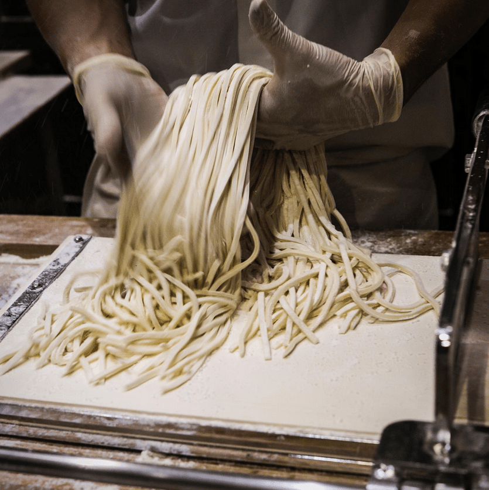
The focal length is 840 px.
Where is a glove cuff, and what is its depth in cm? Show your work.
Location: (106, 61)
Opposite edges: (72, 76), (138, 61)
Apparent size = sqrt((138 - 72)**2 + (76 - 61)**2) = 68 px
Physical size ~ 8.4 cm
Depth = focal length * physical size / apparent size = 840 * 8.4 / 68 = 103.8 cm
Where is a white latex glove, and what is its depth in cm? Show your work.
Location: (118, 106)
Opposite edges: (108, 54), (128, 169)
Apparent size = sqrt((128 - 108)**2 + (169 - 54)**2) = 117 px
Physical size ~ 14.5 cm
Depth = focal length * physical size / apparent size = 840 * 14.5 / 117 = 104.1 cm
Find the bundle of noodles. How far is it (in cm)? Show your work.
Location: (310, 258)
Opposite edges: (259, 151), (344, 332)
Apparent size = sqrt((344 - 259)**2 + (332 - 151)**2) = 200 px
Physical size ~ 27.3 cm
Depth = focal length * physical size / apparent size = 840 * 27.3 / 200 = 114.7 cm
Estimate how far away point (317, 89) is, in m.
1.059
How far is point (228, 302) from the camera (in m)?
1.093
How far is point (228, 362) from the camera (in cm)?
101.8
